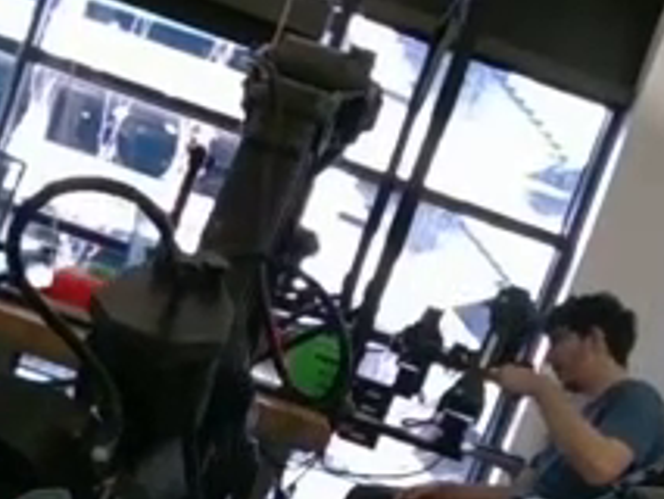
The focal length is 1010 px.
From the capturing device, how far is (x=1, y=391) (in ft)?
1.37

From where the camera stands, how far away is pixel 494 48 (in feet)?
15.45

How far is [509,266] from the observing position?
15.119ft

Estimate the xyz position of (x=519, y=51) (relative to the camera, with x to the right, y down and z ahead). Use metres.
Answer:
(0.829, -0.876, 4.709)

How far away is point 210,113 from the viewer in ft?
14.71

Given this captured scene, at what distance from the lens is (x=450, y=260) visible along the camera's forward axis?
4.59m

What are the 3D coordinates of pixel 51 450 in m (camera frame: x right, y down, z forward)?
(-0.113, 0.081, 0.394)

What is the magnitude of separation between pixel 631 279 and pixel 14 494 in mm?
4250

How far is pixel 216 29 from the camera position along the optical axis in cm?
459.5

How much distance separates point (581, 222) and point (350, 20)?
4.477 feet

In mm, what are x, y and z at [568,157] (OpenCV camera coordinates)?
(1051, -400, 4660)

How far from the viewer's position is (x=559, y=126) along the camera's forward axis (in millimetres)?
4672

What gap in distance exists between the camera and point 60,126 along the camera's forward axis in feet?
14.51

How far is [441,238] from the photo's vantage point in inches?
180.91

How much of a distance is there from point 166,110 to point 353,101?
392.6 centimetres
